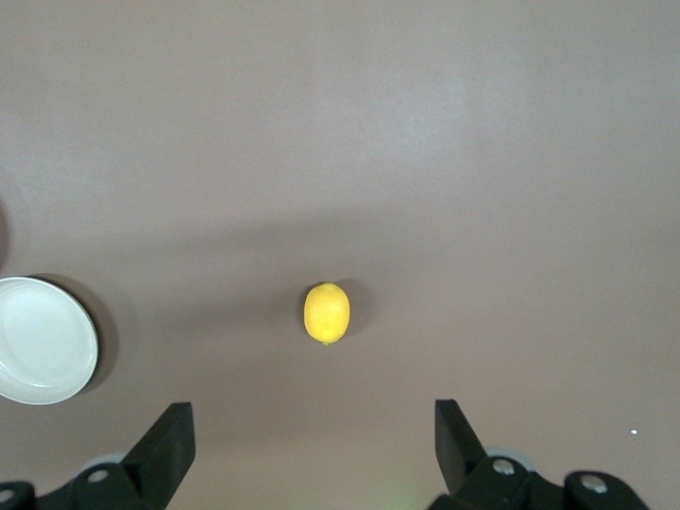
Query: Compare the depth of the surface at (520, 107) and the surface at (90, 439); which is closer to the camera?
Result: surface at (520, 107)
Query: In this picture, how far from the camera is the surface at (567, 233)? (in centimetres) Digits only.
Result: 55.5
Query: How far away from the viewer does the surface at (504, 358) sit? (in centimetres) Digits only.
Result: 59.7
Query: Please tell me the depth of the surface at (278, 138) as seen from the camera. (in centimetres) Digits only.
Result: 53.5
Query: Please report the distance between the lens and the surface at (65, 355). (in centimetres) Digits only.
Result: 60.0
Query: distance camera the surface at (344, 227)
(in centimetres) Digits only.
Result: 56.1
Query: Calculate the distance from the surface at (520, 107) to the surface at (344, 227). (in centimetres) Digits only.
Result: 27.2
